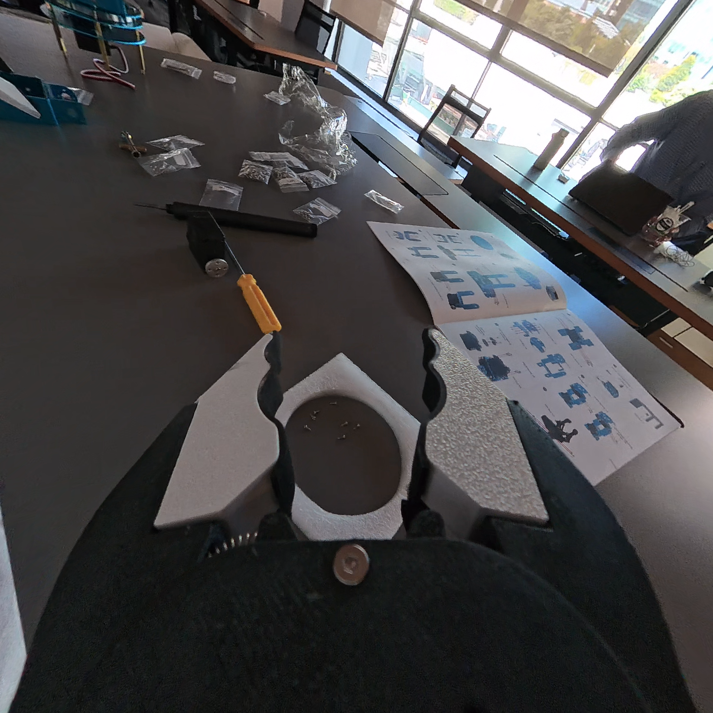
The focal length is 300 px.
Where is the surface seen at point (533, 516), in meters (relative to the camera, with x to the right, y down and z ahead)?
(0.036, 0.033, 0.061)

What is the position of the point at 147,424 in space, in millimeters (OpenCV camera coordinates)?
(-134, 44, 192)

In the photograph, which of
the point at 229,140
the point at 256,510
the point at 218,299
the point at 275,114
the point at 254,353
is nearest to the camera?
the point at 256,510

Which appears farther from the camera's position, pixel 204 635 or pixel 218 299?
pixel 218 299

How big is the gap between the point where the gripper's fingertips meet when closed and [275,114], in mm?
644

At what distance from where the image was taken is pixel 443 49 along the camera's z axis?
323.9cm

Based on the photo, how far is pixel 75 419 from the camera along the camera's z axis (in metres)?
0.182

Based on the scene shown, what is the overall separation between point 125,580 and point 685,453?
533mm

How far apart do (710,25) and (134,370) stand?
3812 millimetres

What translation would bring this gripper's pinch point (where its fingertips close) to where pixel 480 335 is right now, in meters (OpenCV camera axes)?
(0.152, -0.012, 0.209)

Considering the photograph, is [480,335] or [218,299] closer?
[218,299]

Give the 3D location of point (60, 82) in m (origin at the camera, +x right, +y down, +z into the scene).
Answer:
(-0.399, -0.370, 0.404)

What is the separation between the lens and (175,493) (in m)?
0.065

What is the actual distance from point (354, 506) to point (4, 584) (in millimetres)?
171

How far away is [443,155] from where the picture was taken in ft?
8.031

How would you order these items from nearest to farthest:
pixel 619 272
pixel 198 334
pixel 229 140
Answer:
1. pixel 198 334
2. pixel 229 140
3. pixel 619 272

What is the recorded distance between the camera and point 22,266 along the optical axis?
0.754 ft

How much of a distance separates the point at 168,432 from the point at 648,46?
382.8 cm

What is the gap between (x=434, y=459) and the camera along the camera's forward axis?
73 millimetres

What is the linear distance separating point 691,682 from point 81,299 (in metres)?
0.513

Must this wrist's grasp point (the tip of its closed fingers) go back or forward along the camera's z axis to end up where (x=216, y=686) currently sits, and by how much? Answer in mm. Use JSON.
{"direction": "back", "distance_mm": 115}

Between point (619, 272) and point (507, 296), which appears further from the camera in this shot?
point (619, 272)

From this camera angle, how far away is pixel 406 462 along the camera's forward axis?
227 millimetres

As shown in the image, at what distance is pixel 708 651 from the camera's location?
221 millimetres

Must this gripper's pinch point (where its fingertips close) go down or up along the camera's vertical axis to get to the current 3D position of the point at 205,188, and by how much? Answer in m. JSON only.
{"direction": "up", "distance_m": 0.191}

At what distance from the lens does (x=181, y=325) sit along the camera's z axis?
0.798ft

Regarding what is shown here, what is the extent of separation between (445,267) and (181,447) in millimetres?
412
